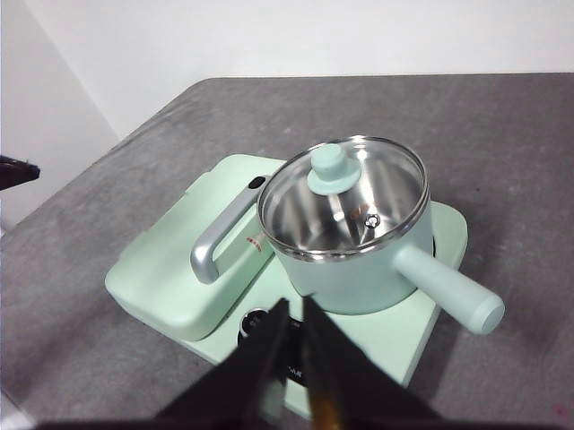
Prompt: Work out how far the lid near (340,193) is from the camera's viewpoint. Give it in centimetres.
Response: In this image, the depth of the lid near (340,193) is roughly 35.3 cm.

Prompt: So how far away from us is the steamer near (359,269) in this picture? Give it in centimetres.
Response: The steamer near (359,269) lies at roughly 32.7 cm from the camera.

Prompt: Would you say the point at (31,174) or the point at (8,380) is farther from the camera?
Response: Between the point at (31,174) and the point at (8,380), the greater distance from the camera belongs to the point at (8,380).

